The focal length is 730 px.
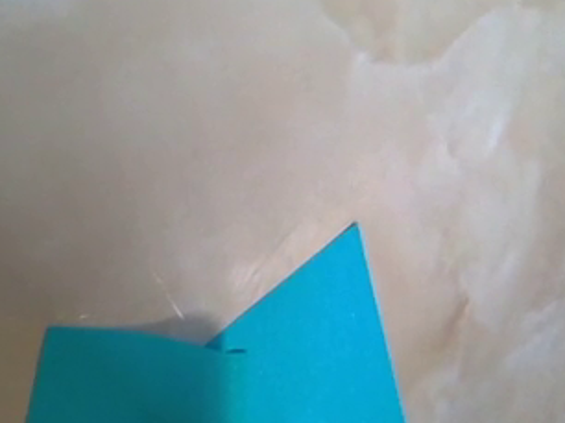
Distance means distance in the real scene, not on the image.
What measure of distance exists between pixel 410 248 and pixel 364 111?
2.5 cm

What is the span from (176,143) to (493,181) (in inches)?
2.60

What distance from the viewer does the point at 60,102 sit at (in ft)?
0.22

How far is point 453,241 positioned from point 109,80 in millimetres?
69

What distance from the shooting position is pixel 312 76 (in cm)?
8.9

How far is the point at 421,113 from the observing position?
106 millimetres

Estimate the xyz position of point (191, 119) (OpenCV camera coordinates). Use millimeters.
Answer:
(-10, -10, 77)

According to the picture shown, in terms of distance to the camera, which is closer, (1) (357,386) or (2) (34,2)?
(2) (34,2)

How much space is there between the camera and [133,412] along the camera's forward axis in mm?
79

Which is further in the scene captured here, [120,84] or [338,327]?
[338,327]

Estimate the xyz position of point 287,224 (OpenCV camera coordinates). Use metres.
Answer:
(0.000, 0.002, 0.091)

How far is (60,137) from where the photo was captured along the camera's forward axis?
0.07 metres

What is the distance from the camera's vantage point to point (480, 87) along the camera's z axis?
11.5 centimetres

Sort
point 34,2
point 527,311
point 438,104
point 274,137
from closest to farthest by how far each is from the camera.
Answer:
point 34,2
point 274,137
point 438,104
point 527,311

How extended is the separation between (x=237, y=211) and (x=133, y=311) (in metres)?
0.02

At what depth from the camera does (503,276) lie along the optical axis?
0.440ft

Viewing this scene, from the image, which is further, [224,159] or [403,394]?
[403,394]

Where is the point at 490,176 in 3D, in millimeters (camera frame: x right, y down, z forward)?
(33, -5, 123)

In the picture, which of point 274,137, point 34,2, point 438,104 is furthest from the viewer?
point 438,104

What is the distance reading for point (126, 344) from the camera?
0.252 ft

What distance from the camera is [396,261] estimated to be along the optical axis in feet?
0.36
